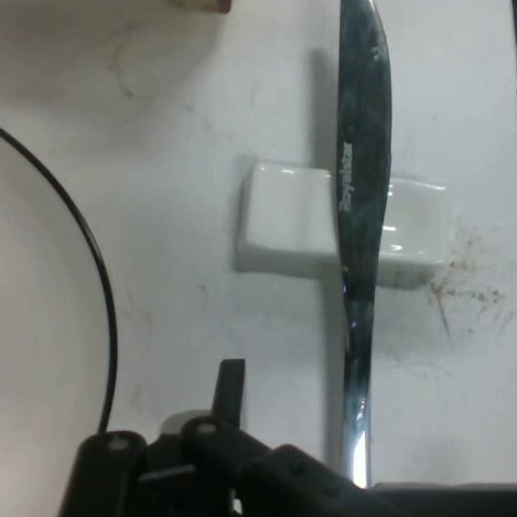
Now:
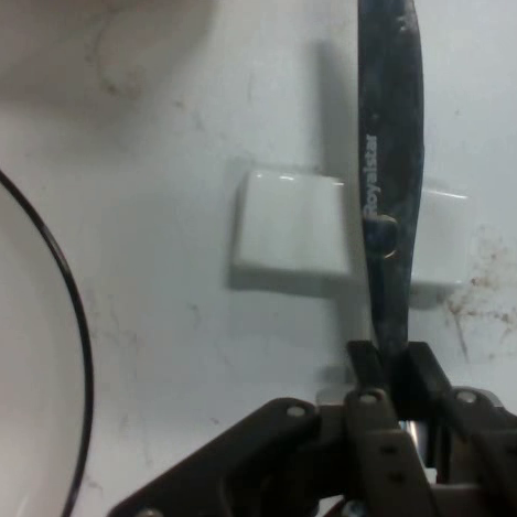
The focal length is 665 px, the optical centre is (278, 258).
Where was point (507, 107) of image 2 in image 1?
[479, 112]
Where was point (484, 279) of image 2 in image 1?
[462, 263]
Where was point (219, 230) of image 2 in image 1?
[226, 219]
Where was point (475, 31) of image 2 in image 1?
[449, 47]
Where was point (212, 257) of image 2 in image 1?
[219, 243]
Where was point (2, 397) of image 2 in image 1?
[28, 368]
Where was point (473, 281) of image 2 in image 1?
[452, 264]
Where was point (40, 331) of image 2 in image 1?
[63, 308]
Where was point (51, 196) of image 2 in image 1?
[74, 188]
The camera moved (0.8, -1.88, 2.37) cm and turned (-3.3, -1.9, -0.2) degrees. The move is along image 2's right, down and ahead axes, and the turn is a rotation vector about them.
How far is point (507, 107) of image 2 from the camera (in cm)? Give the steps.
In image 1: (479, 112)
Lens distortion: small
Without the rotation = (479, 112) rotated by (3.3, 1.9, 0.2) degrees = (507, 70)
Shift in y = 70 - 107 = -37 px
Pixels from centre = 70 - 258 = -188 px
Depth = (focal length · move down - pixels from centre · move ahead) / shift = (665 · (-1.88) - (-188) · 2.37) / (-37) = (-1250.2 - (-445.56)) / (-37) = -804.64 / (-37) = 21.7 cm
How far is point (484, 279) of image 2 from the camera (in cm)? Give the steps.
In image 1: (462, 263)
Lens distortion: small
Without the rotation = (462, 263) rotated by (3.3, 1.9, 0.2) degrees = (486, 225)
Shift in y = 225 - 279 = -54 px
Pixels from centre = 225 - 258 = -33 px
Depth = (focal length · move down - pixels from centre · move ahead) / shift = (665 · (-1.88) - (-33) · 2.37) / (-54) = (-1250.2 - (-78.21)) / (-54) = -1171.99 / (-54) = 21.7 cm
